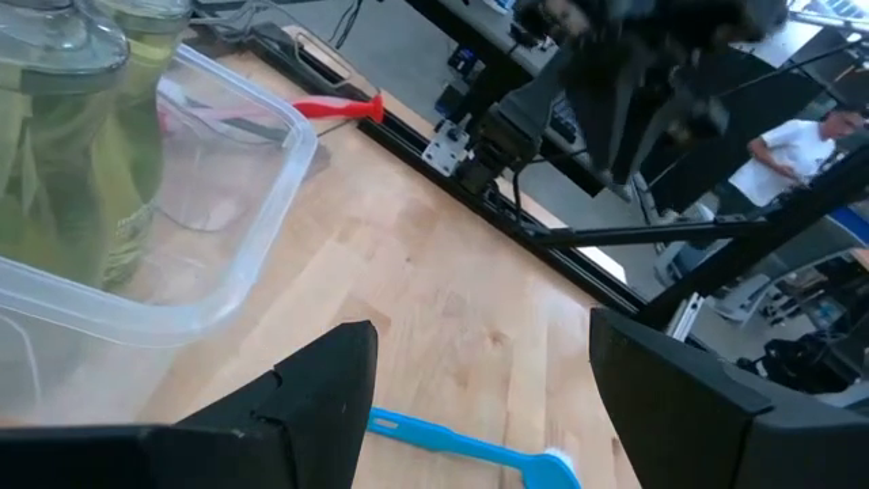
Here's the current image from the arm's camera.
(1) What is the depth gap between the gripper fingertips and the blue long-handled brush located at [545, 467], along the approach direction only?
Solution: 184 millimeters more.
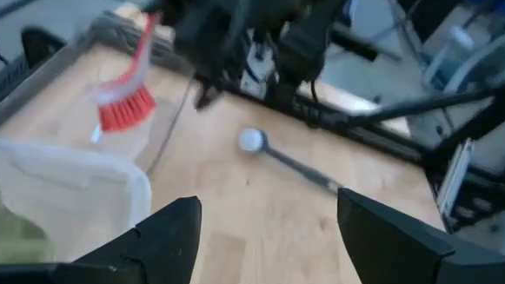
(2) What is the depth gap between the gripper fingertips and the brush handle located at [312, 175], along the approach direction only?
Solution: 332 millimeters more.
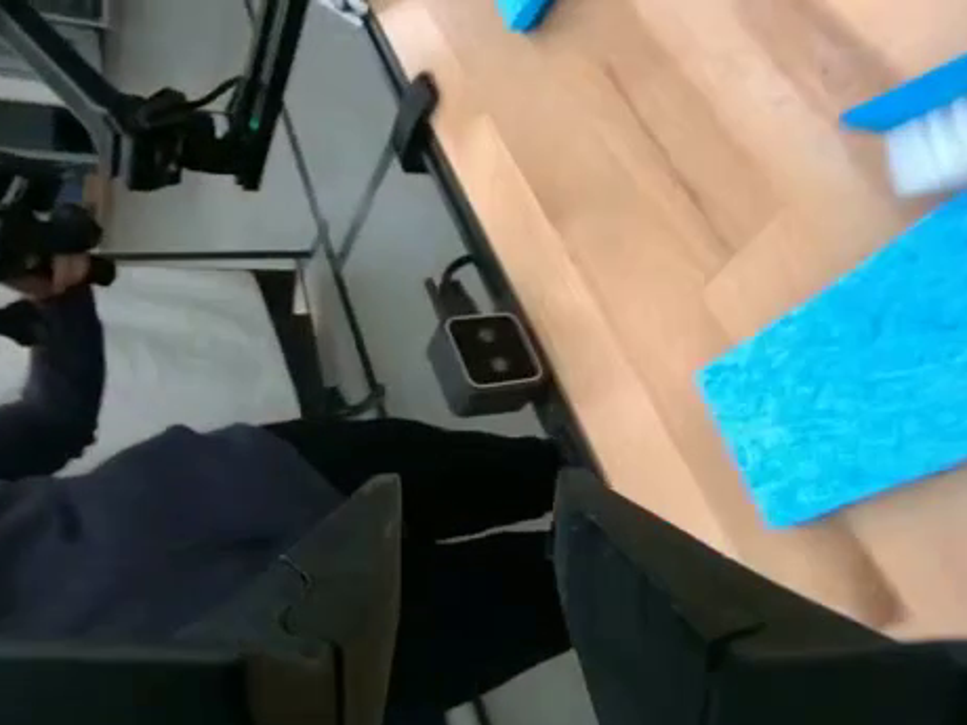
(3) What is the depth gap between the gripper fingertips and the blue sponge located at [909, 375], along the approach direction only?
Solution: 80 millimeters more.
